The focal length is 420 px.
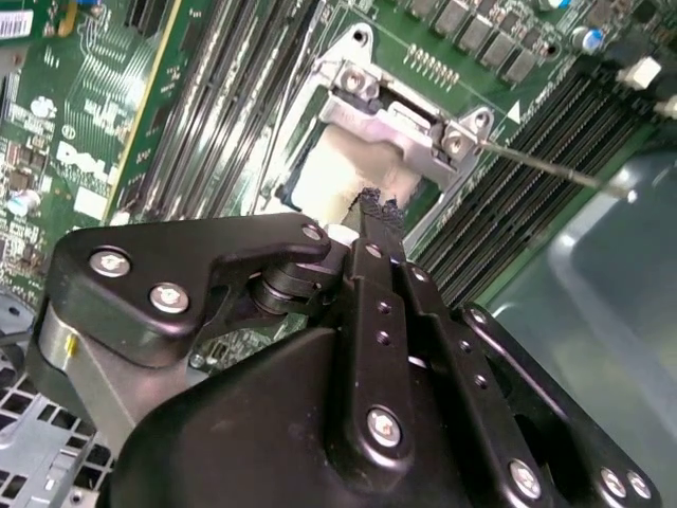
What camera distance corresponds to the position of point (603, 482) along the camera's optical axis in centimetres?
7.7

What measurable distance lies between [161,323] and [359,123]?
0.355 ft

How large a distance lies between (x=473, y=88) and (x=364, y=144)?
46mm

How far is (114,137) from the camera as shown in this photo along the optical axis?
0.167 meters

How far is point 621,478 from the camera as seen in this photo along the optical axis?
0.080m

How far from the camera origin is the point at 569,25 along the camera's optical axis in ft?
0.477

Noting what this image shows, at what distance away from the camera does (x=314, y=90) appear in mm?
156

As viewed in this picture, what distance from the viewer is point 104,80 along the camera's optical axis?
15.6cm

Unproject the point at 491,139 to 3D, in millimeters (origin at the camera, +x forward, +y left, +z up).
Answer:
(166, -61, 45)

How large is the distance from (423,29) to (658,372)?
5.34 inches

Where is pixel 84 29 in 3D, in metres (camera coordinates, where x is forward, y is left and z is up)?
(0.147, 0.089, 0.079)

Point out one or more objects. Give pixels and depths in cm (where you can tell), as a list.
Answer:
- cpu (340, 169): 16.5 cm
- locking lever (550, 167)

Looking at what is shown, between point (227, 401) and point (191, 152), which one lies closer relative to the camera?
point (227, 401)

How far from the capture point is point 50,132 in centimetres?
16.6

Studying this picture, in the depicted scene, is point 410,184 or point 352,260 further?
point 410,184

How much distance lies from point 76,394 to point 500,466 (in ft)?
0.245

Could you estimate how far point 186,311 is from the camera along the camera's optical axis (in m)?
0.071

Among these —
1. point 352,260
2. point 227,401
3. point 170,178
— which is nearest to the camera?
point 227,401
